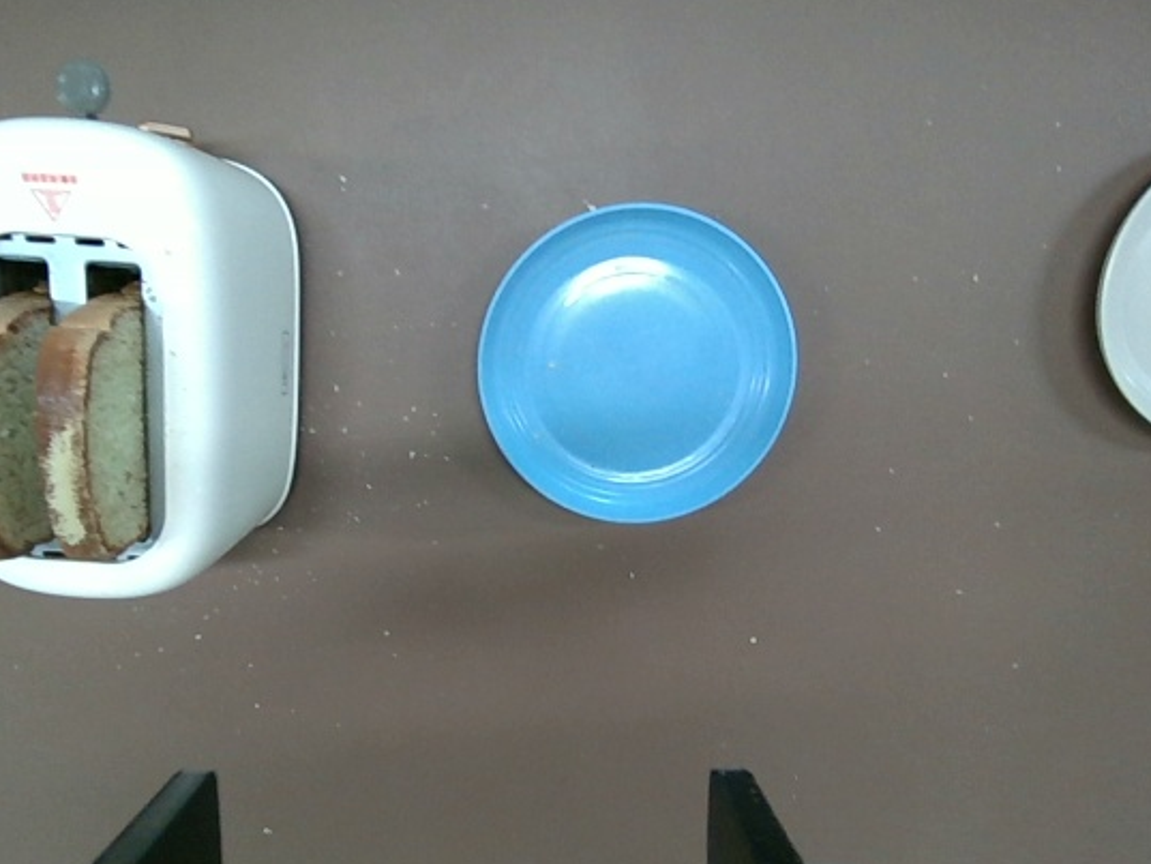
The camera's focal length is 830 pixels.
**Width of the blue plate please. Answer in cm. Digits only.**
19.8

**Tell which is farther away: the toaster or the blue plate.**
blue plate

